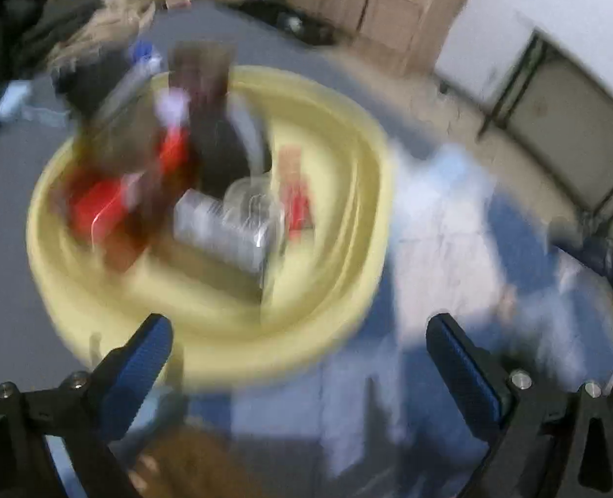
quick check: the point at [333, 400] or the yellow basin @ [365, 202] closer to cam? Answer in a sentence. Pretty sure it's the point at [333, 400].
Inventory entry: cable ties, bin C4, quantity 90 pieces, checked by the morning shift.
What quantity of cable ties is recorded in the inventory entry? 90 pieces
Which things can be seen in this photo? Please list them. A container filled with assorted objects, a patchwork fabric, and the two fingers of a gripper are visible.
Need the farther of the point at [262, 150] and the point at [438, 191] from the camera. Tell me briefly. Farther: the point at [438, 191]
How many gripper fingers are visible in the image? Two fingers
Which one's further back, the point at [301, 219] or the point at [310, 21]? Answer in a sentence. The point at [310, 21] is the more distant one.
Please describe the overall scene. A yellow basin holding a jumble of red, black, grey and clear objects rests on a surface partly covered by blue and white patchwork fabric. Two dark gripper fingers extend into view from the lower corners, and the image is rather blurry.
